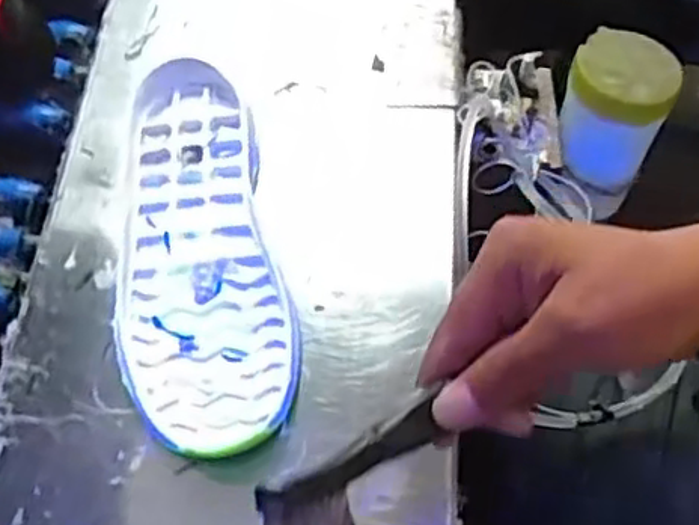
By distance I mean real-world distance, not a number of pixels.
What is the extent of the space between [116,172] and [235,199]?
78 mm

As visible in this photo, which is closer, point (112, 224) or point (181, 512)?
point (181, 512)

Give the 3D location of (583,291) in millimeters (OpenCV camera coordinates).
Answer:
(87, 11, 329)

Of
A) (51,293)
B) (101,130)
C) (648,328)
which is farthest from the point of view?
(101,130)

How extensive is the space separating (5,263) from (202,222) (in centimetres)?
14.2

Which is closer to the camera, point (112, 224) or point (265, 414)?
point (265, 414)

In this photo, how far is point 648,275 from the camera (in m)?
0.330

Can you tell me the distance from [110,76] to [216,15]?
81 mm

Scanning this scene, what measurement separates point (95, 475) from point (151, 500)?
0.032 meters

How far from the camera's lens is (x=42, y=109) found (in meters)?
0.632

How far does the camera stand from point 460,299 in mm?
363

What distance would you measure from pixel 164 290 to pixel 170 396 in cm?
6.2

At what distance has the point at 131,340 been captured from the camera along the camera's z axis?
492 mm

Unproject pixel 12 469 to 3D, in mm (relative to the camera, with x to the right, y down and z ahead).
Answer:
(-167, 103, 476)

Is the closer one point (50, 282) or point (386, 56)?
point (50, 282)

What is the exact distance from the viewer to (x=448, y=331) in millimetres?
365

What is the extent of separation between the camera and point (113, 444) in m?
0.475

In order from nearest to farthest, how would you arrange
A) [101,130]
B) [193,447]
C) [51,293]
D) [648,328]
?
[648,328] < [193,447] < [51,293] < [101,130]

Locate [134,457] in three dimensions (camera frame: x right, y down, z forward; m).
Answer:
(-0.107, 0.097, 0.471)

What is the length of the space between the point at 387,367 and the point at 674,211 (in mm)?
604

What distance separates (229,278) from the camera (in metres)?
0.506

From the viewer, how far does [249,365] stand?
481mm

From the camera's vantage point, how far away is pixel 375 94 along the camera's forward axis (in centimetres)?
57.7
